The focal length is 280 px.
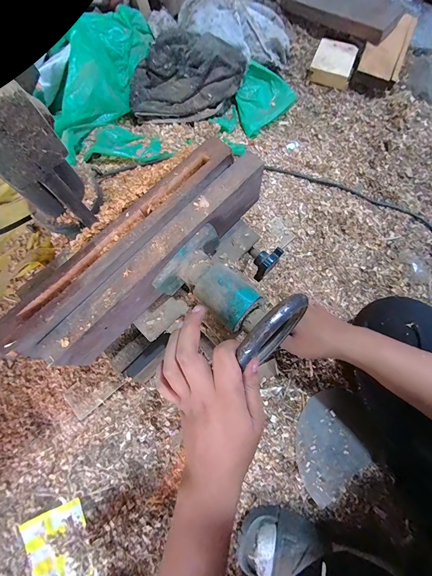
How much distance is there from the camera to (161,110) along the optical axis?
1.881ft

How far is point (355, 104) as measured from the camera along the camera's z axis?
724 millimetres

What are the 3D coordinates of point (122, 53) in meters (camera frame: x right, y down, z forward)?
(-0.190, -0.474, 0.565)

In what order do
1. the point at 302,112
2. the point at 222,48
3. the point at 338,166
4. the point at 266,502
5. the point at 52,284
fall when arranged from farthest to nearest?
1. the point at 302,112
2. the point at 338,166
3. the point at 222,48
4. the point at 266,502
5. the point at 52,284

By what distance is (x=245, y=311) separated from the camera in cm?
30.0

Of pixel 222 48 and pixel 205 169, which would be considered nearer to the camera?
pixel 205 169

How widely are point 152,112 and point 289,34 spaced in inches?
20.63

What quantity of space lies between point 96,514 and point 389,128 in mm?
1039

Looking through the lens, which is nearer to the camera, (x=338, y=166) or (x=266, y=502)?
(x=266, y=502)

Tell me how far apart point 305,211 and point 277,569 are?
0.61 meters

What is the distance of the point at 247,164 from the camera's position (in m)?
0.34

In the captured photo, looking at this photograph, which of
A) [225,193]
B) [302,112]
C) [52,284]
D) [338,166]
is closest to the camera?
[52,284]

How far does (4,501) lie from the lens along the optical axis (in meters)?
0.49

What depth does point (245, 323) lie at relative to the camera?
0.30 metres

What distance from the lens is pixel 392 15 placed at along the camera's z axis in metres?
0.71

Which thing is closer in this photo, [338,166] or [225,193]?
[225,193]

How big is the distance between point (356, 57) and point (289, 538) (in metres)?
1.07

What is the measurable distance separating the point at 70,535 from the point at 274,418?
39.7 cm

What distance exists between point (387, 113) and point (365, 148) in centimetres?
14.2

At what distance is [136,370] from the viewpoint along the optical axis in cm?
42.8

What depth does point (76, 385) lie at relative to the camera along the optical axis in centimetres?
49.7

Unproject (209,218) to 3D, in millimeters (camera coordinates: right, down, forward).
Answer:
(-8, -84, 336)

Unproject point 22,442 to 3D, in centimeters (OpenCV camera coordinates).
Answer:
(-35.5, 28.4, 51.2)
